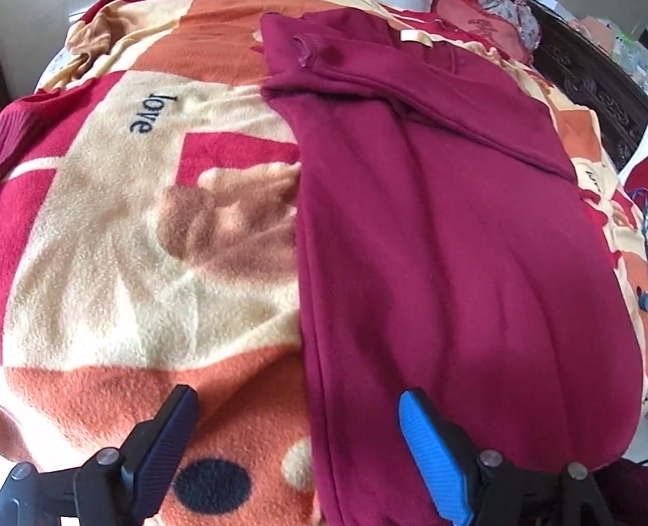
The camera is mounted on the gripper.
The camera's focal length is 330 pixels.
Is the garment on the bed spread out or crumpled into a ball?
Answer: Spread out, partly folded at the top
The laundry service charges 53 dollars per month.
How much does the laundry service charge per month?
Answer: The laundry service charges 53 dollars per month.
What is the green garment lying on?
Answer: It's maroon, not green, and lies on a patterned blanket
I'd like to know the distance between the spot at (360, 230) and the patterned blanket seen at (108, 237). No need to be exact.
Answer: about 140 mm
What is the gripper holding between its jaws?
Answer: Nothing, the jaws are open
